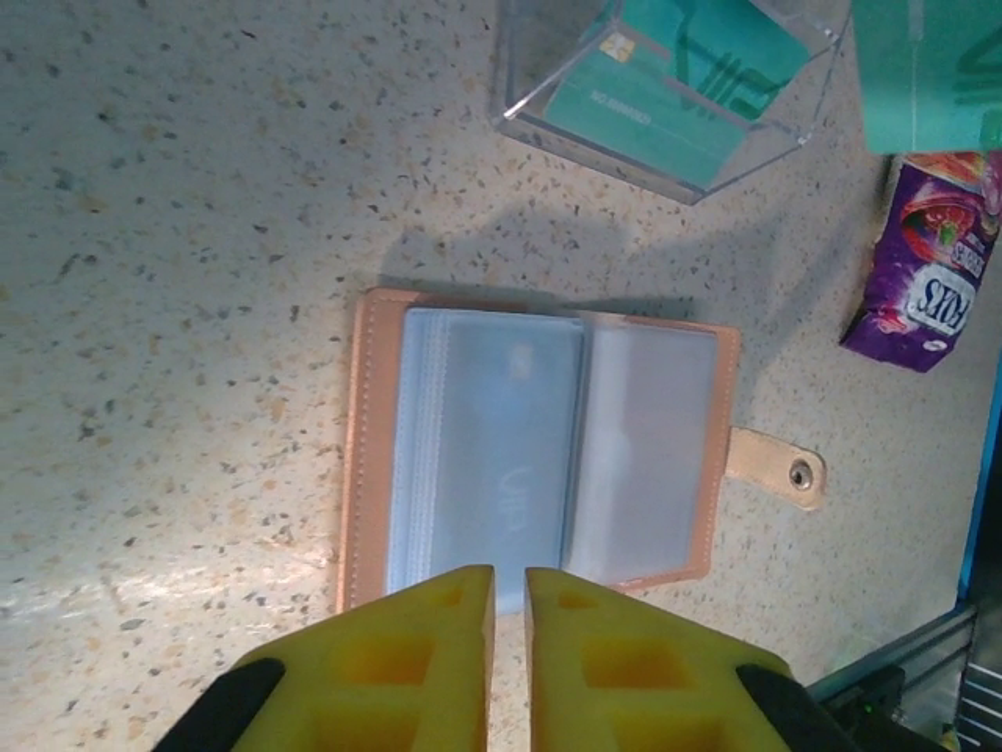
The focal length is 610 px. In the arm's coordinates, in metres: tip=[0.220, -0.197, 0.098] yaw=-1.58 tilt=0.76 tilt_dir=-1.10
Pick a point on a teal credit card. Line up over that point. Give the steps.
Teal credit card: at (717, 47)
Spot straight below the gripper: (295, 467)
Error right in the picture ≈ 0.123 m
Error up in the picture ≈ 0.121 m
Picture right, in the arm's axes = (cos(yaw), sin(yaw)) = (cos(-1.58), sin(-1.58)) = (-0.009, -1.000)
Picture up, in the arm's axes = (-sin(yaw), cos(yaw)) = (1.000, -0.009)
Move = error right × picture right + error up × picture up = 0.123 × (-0.009, -1.000) + 0.121 × (1.000, -0.009) = (0.120, -0.124) m
Target = tip + move = (0.220, -0.197) + (0.120, -0.124) = (0.340, -0.321) m
Length of the move = √(0.120² + (-0.124)²) = 0.173 m
Lined up before moving (within 0.02 m)? 0.173 ≥ 0.02, so no
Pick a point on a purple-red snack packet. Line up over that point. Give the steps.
Purple-red snack packet: at (933, 246)
Spot straight below the gripper: (295, 467)
Error right in the picture ≈ 0.346 m
Error up in the picture ≈ 0.069 m
Picture right, in the arm's axes = (cos(yaw), sin(yaw)) = (cos(-1.58), sin(-1.58)) = (-0.009, -1.000)
Picture up, in the arm's axes = (-sin(yaw), cos(yaw)) = (1.000, -0.009)
Move = error right × picture right + error up × picture up = 0.346 × (-0.009, -1.000) + 0.069 × (1.000, -0.009) = (0.066, -0.347) m
Target = tip + move = (0.220, -0.197) + (0.066, -0.347) = (0.286, -0.544) m
Length of the move = √(0.066² + (-0.347)²) = 0.353 m
Lined up before moving (within 0.02 m)? 0.353 ≥ 0.02, so no
